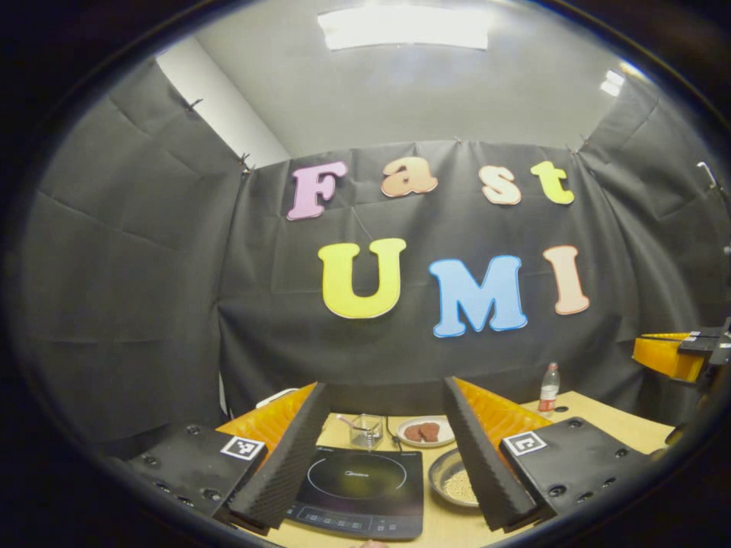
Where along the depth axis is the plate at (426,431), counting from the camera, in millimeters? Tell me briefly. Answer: The camera sees the plate at (426,431) at a depth of 633 millimeters.
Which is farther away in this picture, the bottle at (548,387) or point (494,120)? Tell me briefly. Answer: Of the bottle at (548,387) and point (494,120), the one sitting further away is point (494,120).
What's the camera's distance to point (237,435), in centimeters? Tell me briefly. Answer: Measured from the camera, point (237,435) is 7.3 centimeters away.
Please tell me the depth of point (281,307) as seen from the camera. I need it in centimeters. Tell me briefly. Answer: The depth of point (281,307) is 97.5 centimeters.
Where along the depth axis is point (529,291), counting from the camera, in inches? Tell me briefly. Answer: The camera is separated from point (529,291) by 32.7 inches.
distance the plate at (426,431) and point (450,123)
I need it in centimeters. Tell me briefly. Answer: As the crow flies, the plate at (426,431) to point (450,123) is 295.9 centimeters.
